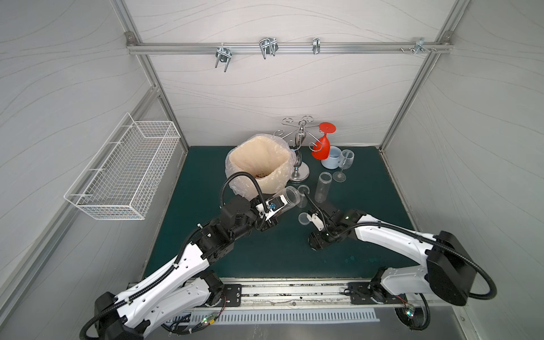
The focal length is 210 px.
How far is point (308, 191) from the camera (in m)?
0.914
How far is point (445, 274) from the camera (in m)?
0.413
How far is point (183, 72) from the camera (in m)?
0.924
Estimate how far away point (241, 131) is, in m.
1.158
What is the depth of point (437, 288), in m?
0.452
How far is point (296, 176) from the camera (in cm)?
113.7
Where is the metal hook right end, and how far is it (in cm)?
(419, 45), 78.0 cm
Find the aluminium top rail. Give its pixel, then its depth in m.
(132, 48), 0.787 m
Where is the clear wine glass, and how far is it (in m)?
(346, 160), 0.996 m
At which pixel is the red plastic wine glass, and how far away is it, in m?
(318, 152), 1.028 m
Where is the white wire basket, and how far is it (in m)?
(123, 179), 0.699 m
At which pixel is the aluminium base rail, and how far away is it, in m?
(321, 294), 0.766 m
